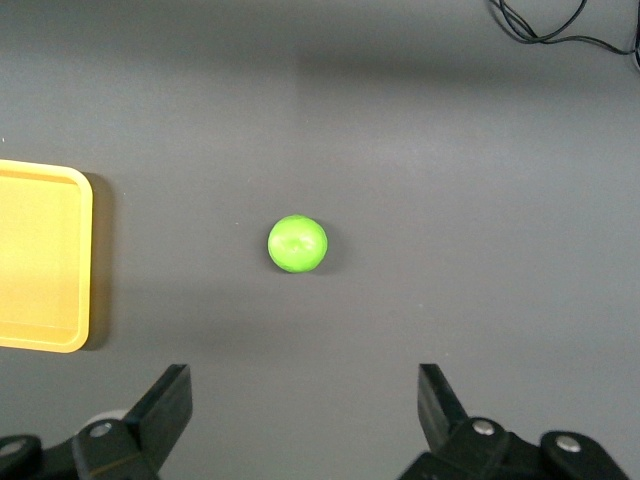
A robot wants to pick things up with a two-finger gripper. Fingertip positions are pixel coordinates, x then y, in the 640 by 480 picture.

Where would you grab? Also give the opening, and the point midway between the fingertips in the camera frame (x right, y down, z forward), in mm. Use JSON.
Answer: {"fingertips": [[267, 228], [328, 258]], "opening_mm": 90, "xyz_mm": [-33, 3, 515]}

